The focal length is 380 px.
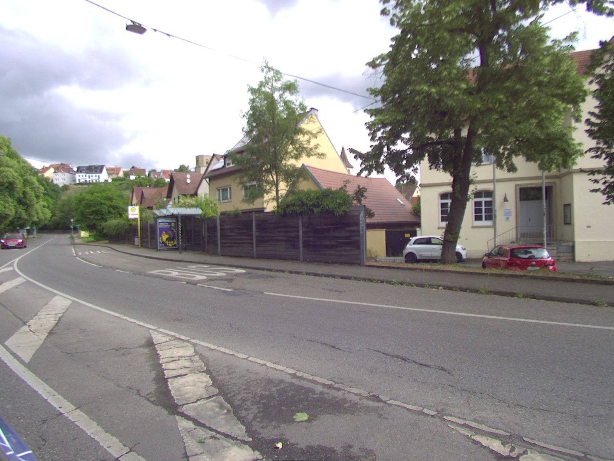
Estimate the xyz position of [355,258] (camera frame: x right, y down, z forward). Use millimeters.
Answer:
(1693, 965, 13552)

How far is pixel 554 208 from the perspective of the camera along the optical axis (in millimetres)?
22350

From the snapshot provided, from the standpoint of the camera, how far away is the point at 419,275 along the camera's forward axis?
10.8m

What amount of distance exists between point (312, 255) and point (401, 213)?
71.1 feet

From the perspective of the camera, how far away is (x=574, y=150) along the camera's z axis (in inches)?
496

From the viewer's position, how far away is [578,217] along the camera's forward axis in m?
20.0

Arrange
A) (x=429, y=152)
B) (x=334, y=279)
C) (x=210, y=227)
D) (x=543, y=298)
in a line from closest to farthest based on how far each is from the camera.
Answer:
(x=543, y=298)
(x=334, y=279)
(x=429, y=152)
(x=210, y=227)

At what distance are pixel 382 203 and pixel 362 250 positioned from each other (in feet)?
70.1

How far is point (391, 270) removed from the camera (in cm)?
1212

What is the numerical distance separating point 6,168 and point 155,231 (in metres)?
36.6

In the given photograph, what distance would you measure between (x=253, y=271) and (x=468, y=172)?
8228mm

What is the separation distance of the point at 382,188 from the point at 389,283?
28.1m

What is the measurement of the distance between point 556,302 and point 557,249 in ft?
50.4

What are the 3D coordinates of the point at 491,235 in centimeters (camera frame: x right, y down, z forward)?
(1125, 30, 2368)

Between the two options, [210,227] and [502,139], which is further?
[210,227]

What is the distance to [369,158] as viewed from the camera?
1524 cm

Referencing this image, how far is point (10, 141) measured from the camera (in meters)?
58.0

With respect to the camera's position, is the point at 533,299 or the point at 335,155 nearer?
the point at 533,299

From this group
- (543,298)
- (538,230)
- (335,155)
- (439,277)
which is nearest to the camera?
(543,298)

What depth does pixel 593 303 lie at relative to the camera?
724cm

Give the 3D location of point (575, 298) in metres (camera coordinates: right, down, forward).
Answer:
(5.11, 1.26, 7.46)

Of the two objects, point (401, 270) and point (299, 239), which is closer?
point (401, 270)

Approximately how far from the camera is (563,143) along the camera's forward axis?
12.6 meters
